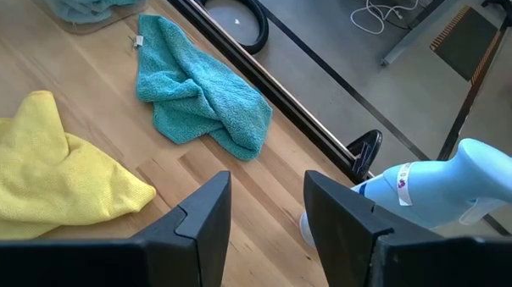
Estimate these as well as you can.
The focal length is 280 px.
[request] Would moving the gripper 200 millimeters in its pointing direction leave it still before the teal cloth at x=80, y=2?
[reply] yes
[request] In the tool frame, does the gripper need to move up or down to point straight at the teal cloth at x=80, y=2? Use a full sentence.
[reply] For pointing at the teal cloth at x=80, y=2, the required vertical shift in the gripper frame is up.
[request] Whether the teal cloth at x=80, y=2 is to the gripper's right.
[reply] no
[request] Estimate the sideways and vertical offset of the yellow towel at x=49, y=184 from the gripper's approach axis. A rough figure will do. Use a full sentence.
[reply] To center the yellow towel at x=49, y=184 on the tool axis, the gripper moves 21 centimeters left and 9 centimeters down.
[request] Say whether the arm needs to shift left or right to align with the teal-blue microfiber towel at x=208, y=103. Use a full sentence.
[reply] Compared with the jaws, the teal-blue microfiber towel at x=208, y=103 is off to the left.
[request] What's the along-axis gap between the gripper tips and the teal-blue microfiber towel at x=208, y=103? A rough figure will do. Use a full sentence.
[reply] The approach depth from the fingertips to the teal-blue microfiber towel at x=208, y=103 is about 27 centimeters.
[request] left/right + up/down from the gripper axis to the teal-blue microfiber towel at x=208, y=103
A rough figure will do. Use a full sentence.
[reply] The sideways and vertical offset from the gripper's axis to the teal-blue microfiber towel at x=208, y=103 is 6 centimeters left and 4 centimeters down.
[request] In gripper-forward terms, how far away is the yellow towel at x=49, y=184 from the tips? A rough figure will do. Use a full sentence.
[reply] Moving straight along its axis, the tool tip reaches the level of the yellow towel at x=49, y=184 after 14 centimeters.
